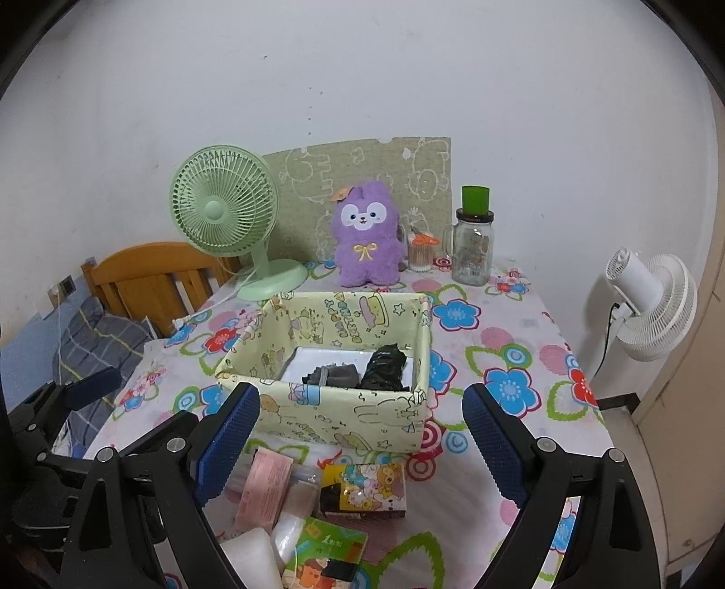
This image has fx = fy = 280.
- the surface at (229, 482)/the surface at (261, 301) closer to camera: surface at (229, 482)
- the surface at (430, 495)/the surface at (412, 166) closer to camera: surface at (430, 495)
- the surface at (281, 495)/the surface at (521, 267) closer to camera: surface at (281, 495)
- distance camera to the surface at (455, 229) (mm): 480
